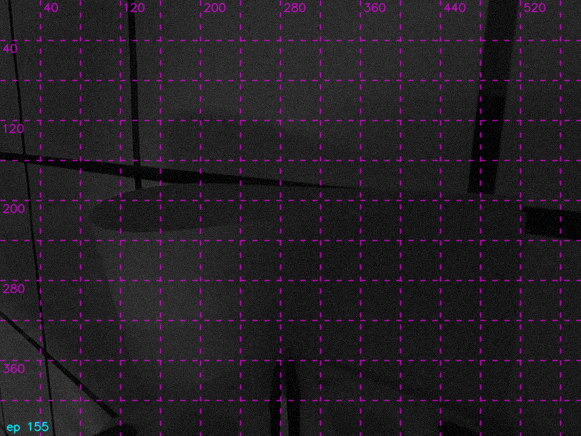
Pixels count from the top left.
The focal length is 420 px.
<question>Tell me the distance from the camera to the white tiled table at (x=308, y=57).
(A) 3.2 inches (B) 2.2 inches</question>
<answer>A</answer>
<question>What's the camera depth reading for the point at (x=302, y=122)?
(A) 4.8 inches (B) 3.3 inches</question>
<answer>B</answer>
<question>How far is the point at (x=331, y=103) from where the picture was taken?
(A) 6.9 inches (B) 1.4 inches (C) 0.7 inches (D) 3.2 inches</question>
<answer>D</answer>
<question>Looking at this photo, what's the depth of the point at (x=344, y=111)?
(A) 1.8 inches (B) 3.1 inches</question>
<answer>B</answer>
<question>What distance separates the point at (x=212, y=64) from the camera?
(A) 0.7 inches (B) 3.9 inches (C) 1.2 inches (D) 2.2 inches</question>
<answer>B</answer>
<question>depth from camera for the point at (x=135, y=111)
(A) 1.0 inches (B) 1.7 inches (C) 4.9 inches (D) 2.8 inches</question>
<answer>C</answer>
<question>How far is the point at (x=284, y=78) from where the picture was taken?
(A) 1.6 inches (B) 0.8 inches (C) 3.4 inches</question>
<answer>C</answer>
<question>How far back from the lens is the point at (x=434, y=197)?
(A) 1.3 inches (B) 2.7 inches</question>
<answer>B</answer>
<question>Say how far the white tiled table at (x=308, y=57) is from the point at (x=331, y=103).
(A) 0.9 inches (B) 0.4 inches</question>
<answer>B</answer>
